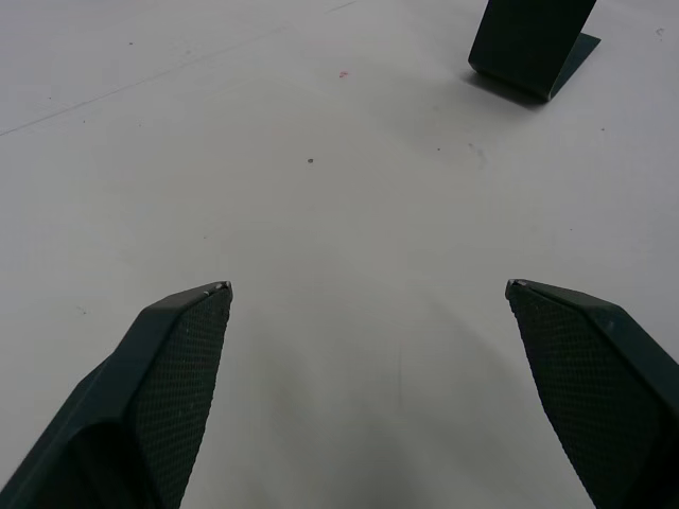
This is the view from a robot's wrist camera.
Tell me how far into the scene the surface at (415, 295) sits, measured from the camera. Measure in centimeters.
~16.1 cm

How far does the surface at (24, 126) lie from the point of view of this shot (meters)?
~0.239 m

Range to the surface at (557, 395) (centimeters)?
~8.2 cm

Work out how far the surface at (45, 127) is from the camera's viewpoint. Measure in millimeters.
~239 mm

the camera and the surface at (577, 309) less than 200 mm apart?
Yes

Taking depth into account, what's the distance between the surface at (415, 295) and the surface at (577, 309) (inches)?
~3.5 in

